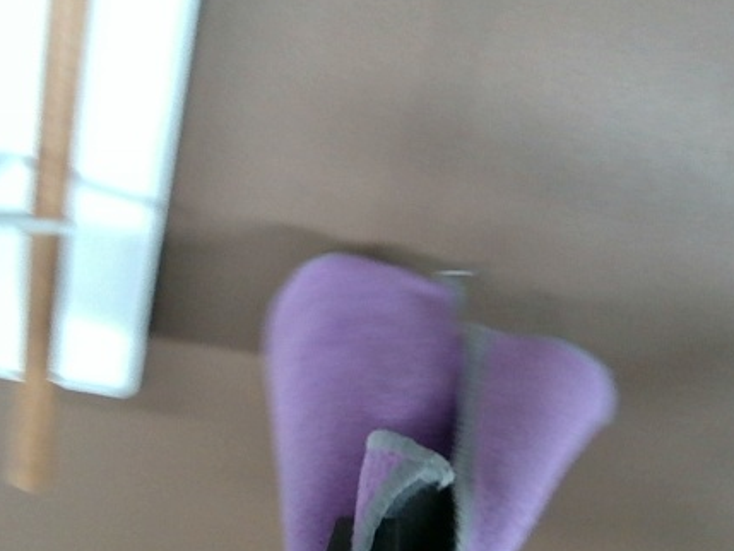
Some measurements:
**Question:** Given the spot at pixel column 721, row 464 and the spot at pixel column 324, row 392, return the one closer to the camera.
**Answer:** the spot at pixel column 324, row 392

**Question:** which is nearer, the towel at column 368, row 375 or the spot at pixel column 267, row 336
**Answer:** the towel at column 368, row 375

**Question:** I need the actual distance from the towel at column 368, row 375 to the spot at pixel column 721, row 464, not the on-screen one.
**Answer:** 0.351 meters

